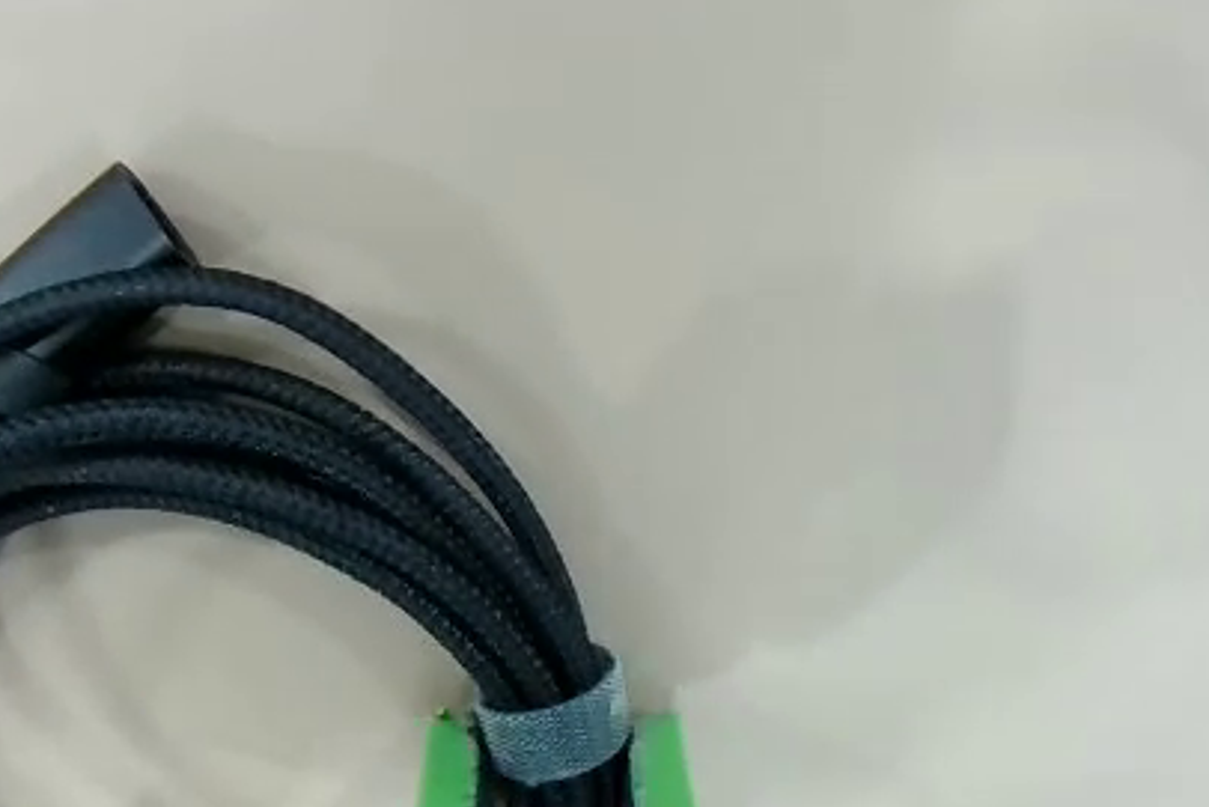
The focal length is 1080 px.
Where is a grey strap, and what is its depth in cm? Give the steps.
Pixel: (546, 742)
Opposite edges: (488, 756), (627, 703)
Size in pixels = √((627 − 488)² + (756 − 703)²) = 149 px
True size ≈ 2.0 cm
Depth = focal length × true size ÷ size in pixels = 1080 × 2.0 ÷ 149 = 14.5 cm
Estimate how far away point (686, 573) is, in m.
0.15
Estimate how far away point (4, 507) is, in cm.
12.6
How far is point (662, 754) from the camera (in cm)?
13.8
